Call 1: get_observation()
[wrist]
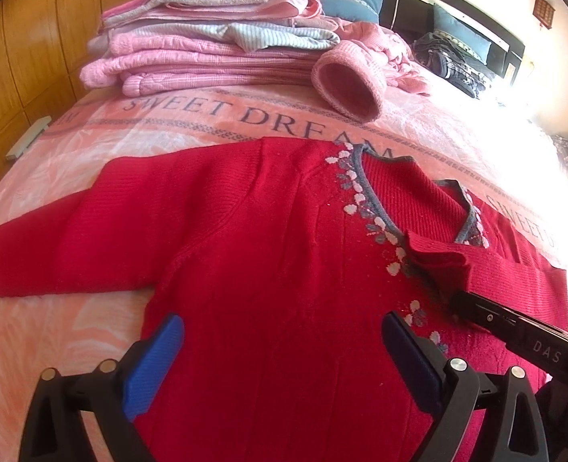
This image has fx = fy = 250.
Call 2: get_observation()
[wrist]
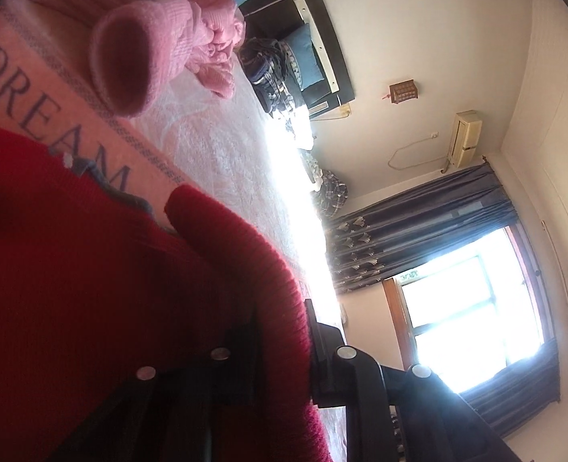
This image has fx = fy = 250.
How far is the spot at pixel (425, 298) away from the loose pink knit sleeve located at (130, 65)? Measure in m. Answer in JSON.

{"estimate_m": 2.953}

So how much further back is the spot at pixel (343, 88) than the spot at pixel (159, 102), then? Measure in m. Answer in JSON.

{"estimate_m": 1.355}

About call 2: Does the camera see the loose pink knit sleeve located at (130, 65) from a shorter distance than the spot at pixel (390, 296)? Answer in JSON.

{"estimate": true}

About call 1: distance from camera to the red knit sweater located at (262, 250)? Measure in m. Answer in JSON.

{"estimate_m": 0.183}

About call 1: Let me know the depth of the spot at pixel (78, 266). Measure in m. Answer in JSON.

{"estimate_m": 0.145}

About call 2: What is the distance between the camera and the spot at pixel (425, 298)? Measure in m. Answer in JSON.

{"estimate_m": 2.370}

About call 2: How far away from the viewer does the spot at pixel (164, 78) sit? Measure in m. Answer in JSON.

{"estimate_m": 0.185}

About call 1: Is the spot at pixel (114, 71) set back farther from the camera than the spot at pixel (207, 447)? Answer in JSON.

{"estimate": true}

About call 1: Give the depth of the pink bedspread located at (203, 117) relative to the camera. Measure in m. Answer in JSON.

{"estimate_m": 0.284}

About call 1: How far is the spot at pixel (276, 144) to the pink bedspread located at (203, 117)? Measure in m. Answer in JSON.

{"estimate_m": 0.114}

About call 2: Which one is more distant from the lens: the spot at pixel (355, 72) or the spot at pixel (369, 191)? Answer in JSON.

{"estimate": "spot at pixel (369, 191)"}

